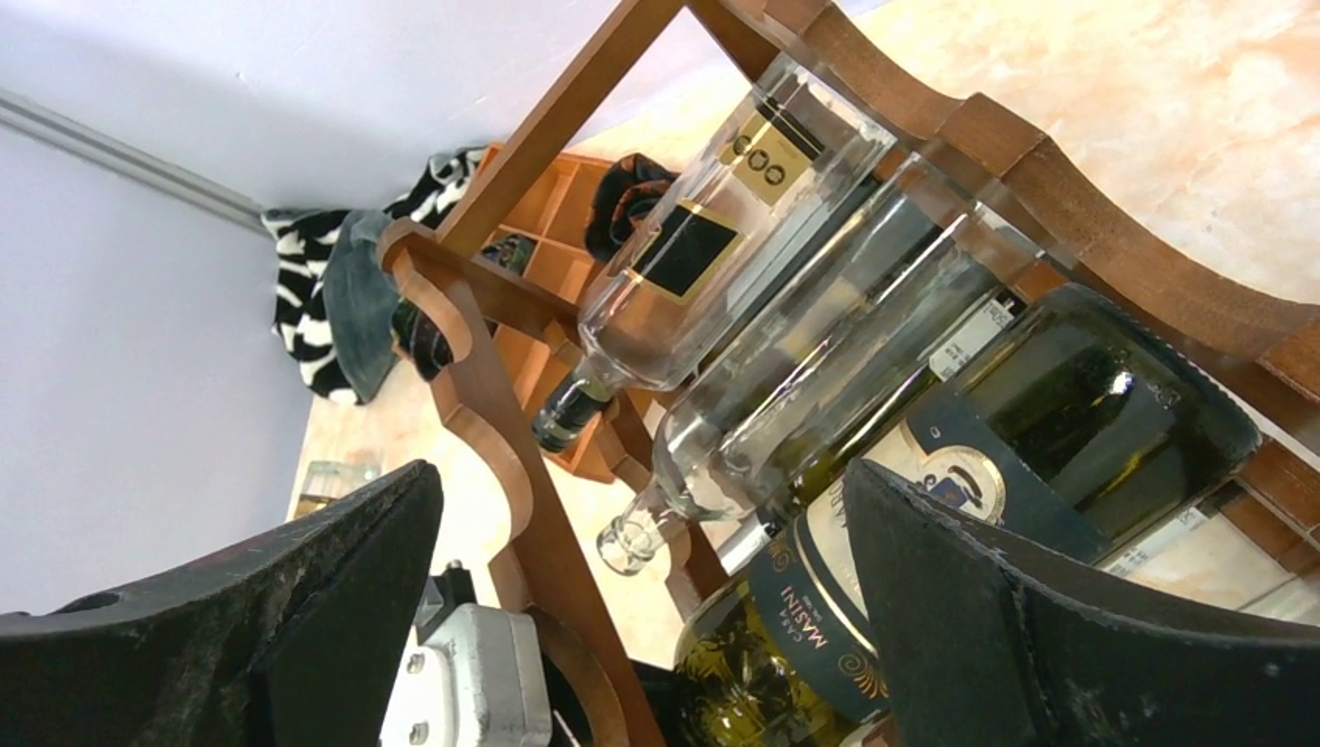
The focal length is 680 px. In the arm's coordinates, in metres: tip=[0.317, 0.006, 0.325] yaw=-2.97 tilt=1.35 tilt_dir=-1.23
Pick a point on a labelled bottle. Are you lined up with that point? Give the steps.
Labelled bottle: pixel (1079, 434)
Where the gripper would land, going straight down: (831, 541)
Error right in the image ≈ 0.079 m
Error up in the image ≈ 0.022 m
Image right, in the arm's axes = (cos(yaw), sin(yaw)) = (cos(-2.97), sin(-2.97)) = (-0.985, -0.171)
Image up, in the arm's axes = (-sin(yaw), cos(yaw)) = (0.171, -0.985)
Move = error right × image right + error up × image up = 0.079 × (-0.985, -0.171) + 0.022 × (0.171, -0.985) = (-0.074, -0.035) m
Goal = tip + move = (0.317, 0.006) + (-0.074, -0.035) = (0.243, -0.029) m
Distance to move = √((-0.074)² + (-0.035)²) = 0.082 m
Lined up (within 0.02 m)? 0.082 ≥ 0.02, so no
